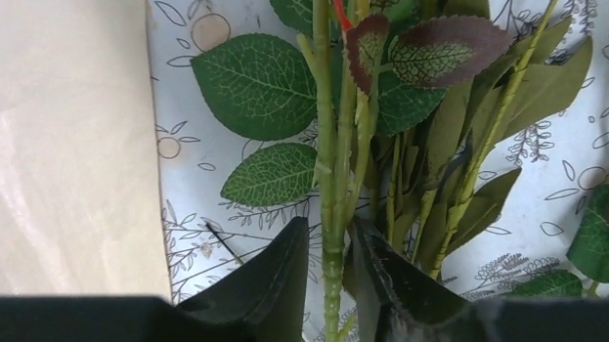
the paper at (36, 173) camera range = 151 mm
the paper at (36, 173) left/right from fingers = left 106 mm
